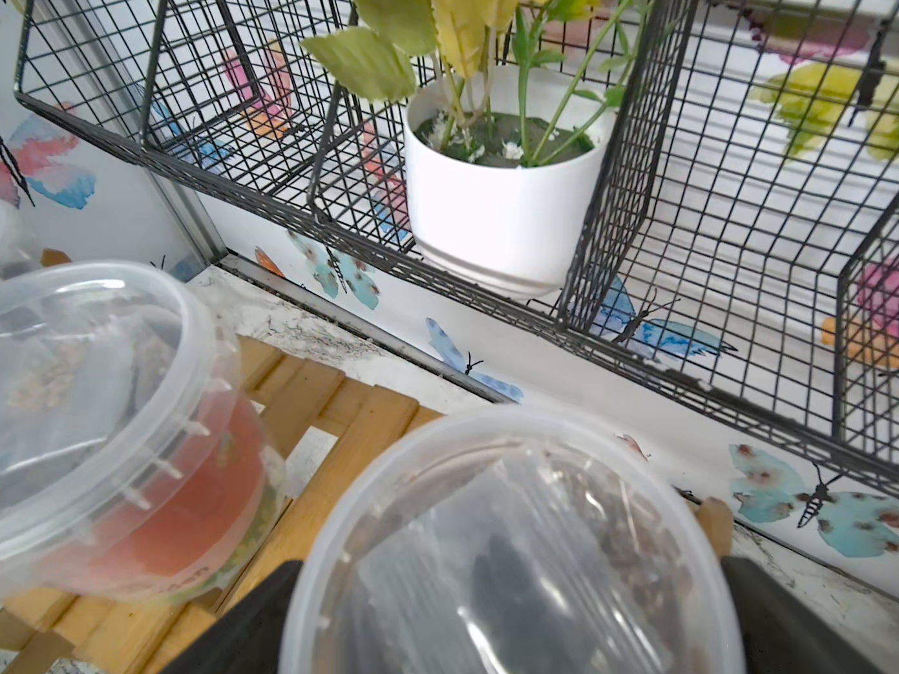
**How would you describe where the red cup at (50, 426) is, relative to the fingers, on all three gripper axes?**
Approximately 9.3 cm to the left, 3.4 cm up and 0.8 cm forward.

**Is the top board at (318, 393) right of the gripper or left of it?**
Easy: left.

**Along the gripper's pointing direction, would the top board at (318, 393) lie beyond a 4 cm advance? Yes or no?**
yes

